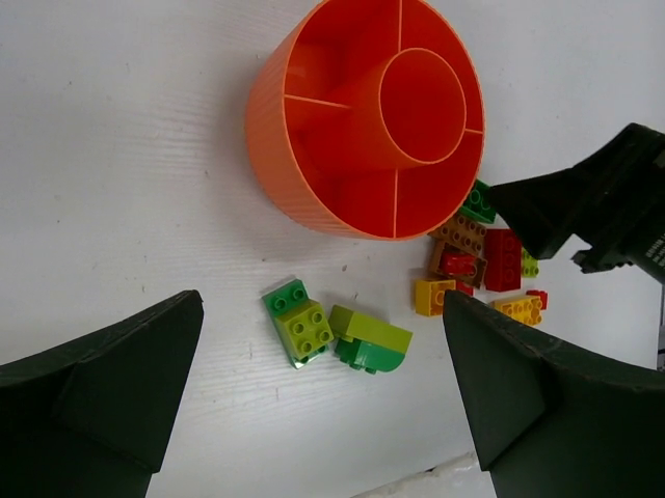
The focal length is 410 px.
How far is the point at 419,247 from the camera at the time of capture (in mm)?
380

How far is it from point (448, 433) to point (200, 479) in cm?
24.6

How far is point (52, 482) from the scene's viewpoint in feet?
0.245

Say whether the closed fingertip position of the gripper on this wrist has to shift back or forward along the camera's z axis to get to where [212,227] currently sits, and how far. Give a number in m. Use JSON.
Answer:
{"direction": "forward", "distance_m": 0.138}

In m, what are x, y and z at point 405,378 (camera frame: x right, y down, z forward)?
(0.066, 0.116, 0.382)

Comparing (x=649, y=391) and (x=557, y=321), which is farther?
(x=557, y=321)

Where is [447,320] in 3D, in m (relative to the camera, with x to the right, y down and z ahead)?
(0.040, 0.023, 0.146)

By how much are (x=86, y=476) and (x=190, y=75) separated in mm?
258

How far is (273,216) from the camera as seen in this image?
309mm

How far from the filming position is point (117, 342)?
3.71 inches

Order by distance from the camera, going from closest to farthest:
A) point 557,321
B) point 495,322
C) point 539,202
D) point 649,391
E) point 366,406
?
point 649,391
point 495,322
point 539,202
point 366,406
point 557,321

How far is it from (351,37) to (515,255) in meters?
0.266

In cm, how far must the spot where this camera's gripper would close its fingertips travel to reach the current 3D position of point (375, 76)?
13.1

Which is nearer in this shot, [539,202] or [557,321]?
[539,202]

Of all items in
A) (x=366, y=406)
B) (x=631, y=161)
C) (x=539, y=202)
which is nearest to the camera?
(x=631, y=161)

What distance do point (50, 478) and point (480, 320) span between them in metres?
0.103

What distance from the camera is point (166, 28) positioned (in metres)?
0.265

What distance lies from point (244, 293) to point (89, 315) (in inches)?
3.95

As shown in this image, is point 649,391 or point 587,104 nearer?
point 649,391

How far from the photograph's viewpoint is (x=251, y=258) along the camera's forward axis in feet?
0.995

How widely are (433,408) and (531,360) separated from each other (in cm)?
34.9

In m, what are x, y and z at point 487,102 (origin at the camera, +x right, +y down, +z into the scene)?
(0.155, -0.155, 0.410)

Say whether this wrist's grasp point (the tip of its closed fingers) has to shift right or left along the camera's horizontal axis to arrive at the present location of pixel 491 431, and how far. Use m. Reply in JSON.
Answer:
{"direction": "right", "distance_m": 0.047}

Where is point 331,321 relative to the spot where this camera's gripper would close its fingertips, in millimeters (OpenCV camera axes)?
(3, 38, 184)

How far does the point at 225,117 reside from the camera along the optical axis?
287 millimetres

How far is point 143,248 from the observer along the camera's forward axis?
0.267 meters

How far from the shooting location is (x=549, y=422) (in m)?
0.077
